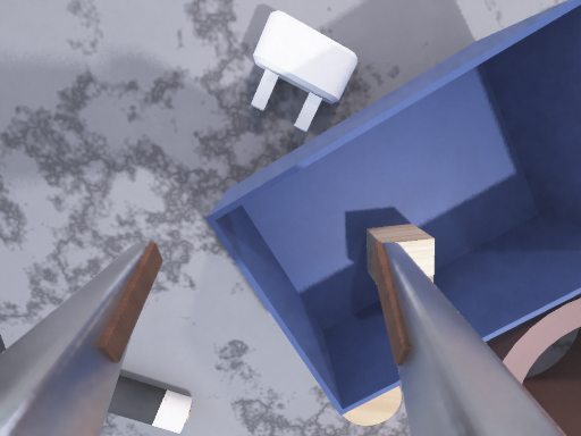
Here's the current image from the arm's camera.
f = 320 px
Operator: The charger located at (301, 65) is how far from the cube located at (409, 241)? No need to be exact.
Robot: 9 cm or so.
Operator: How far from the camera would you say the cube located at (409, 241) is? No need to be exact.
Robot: It's 15 cm away.
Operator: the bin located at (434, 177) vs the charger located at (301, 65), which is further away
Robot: The bin lies farther out.
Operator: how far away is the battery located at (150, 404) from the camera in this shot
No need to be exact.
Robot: Looks like 18 cm.
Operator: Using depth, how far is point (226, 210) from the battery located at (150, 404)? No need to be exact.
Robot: About 14 cm.
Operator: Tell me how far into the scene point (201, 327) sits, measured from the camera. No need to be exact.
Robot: Estimated at 18 cm.
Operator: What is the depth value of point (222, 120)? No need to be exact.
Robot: 16 cm from the camera.
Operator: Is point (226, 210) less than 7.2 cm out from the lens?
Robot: no
